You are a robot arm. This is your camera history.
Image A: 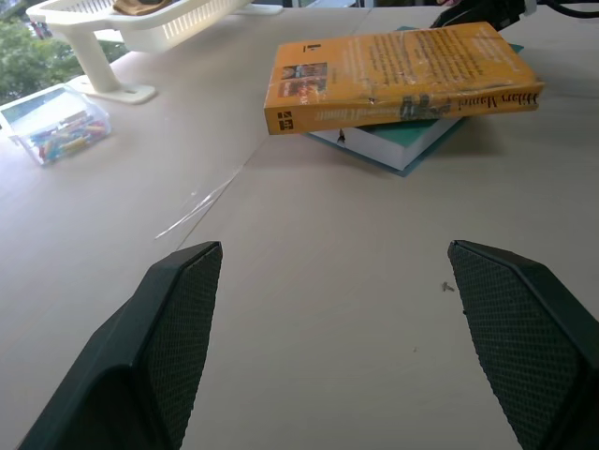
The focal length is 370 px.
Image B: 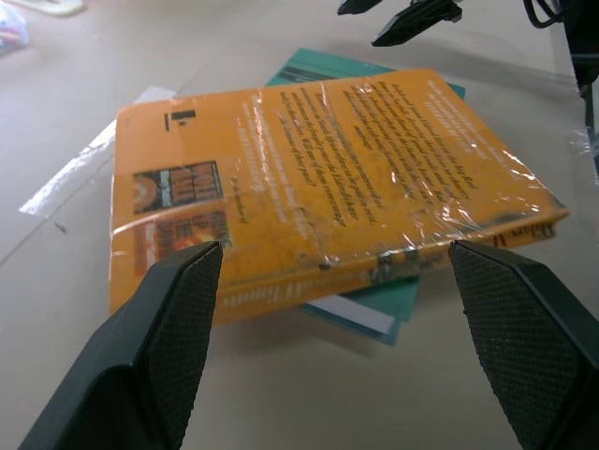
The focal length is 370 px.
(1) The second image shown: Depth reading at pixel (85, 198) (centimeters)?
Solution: 24.2
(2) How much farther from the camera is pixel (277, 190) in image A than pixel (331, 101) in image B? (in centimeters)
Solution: 8.3
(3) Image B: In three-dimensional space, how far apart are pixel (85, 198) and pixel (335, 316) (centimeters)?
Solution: 18.1
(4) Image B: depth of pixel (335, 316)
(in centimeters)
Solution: 17.9
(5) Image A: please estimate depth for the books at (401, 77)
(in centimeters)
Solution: 32.2
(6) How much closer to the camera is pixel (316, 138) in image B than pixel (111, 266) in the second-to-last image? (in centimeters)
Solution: 7.3
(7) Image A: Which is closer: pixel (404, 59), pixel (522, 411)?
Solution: pixel (522, 411)
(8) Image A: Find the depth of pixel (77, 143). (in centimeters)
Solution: 41.5
